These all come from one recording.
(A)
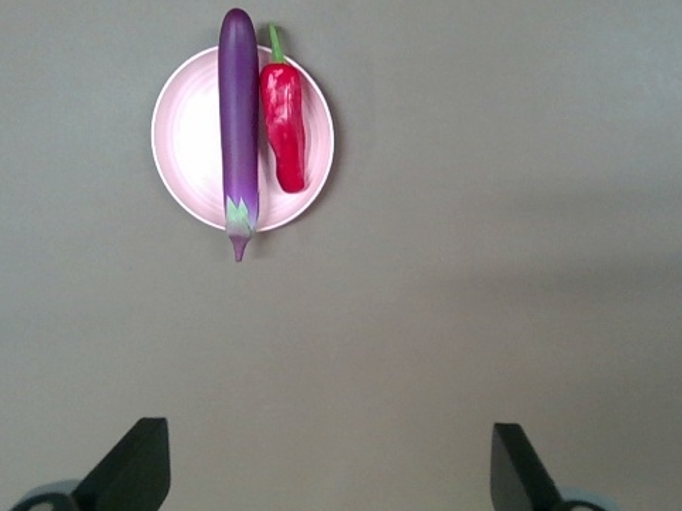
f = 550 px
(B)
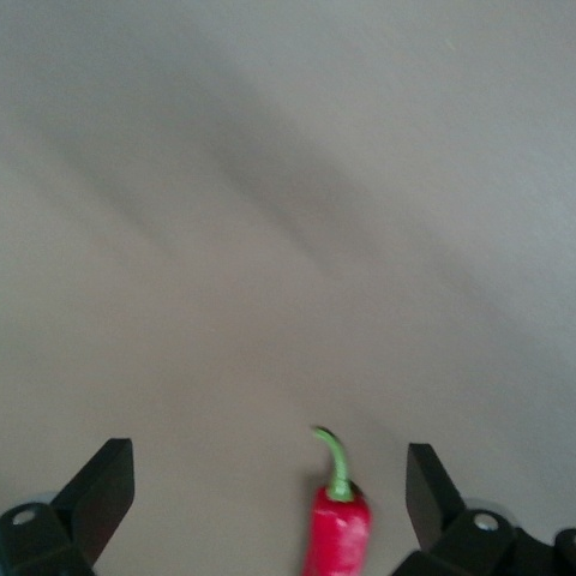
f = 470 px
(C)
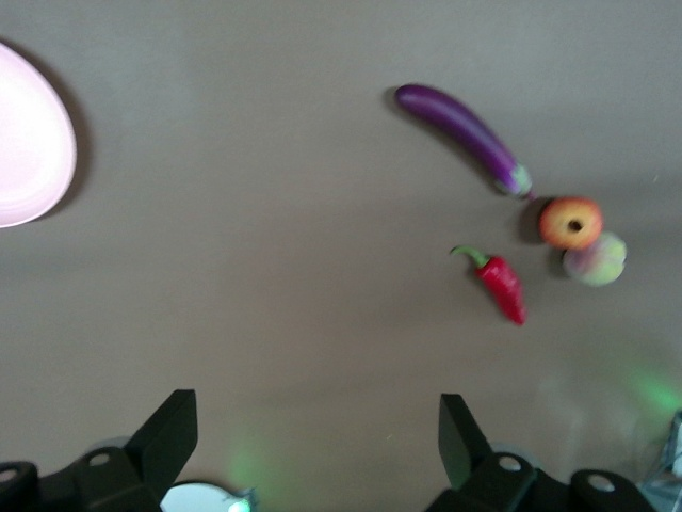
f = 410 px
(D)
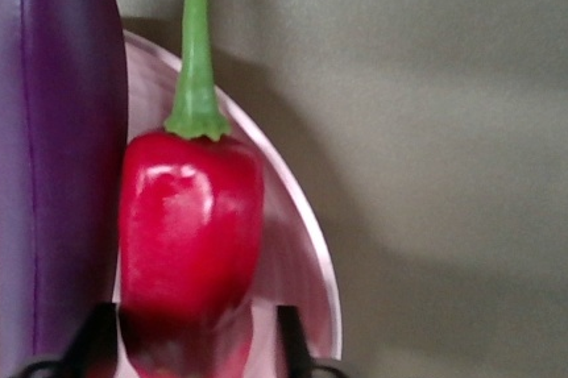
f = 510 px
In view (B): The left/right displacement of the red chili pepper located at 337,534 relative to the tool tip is 1.4 inches right.
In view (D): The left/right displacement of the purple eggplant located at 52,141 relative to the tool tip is 1.3 inches left.
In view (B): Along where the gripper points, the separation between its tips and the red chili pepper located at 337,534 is 5.5 inches.
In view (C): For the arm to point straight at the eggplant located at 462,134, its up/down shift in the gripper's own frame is 7.3 inches up.
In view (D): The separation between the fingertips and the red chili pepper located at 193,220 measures 2.3 inches.
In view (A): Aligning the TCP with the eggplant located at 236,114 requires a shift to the left.
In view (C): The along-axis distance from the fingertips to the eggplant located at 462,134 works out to 14.0 inches.
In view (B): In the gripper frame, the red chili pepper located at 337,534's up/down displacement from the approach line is 4.5 inches down.
